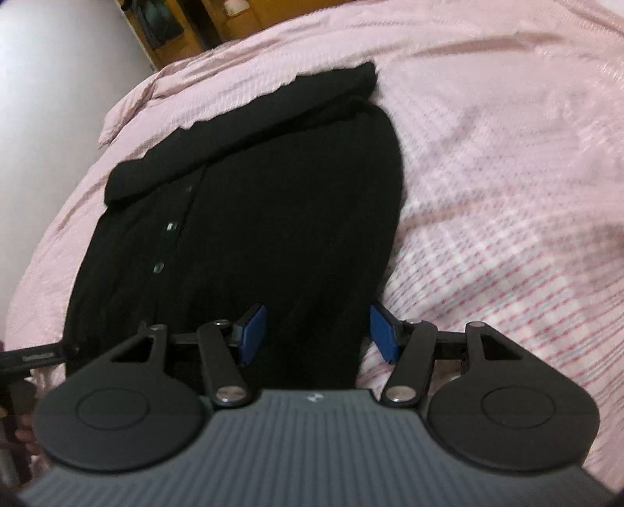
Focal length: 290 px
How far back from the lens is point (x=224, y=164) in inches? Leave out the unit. 12.6
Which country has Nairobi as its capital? Kenya
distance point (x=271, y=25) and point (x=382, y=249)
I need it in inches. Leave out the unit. 119.1
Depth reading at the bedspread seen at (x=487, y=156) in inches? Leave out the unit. 7.6
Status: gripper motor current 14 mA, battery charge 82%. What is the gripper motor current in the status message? 14 mA
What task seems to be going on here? A gripper seems to be being used to fold or handle a black garment laid out on a bed.
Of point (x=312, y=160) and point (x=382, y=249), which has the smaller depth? point (x=382, y=249)
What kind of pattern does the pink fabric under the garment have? A small checked pattern
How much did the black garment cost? I can't tell its price from the photo.
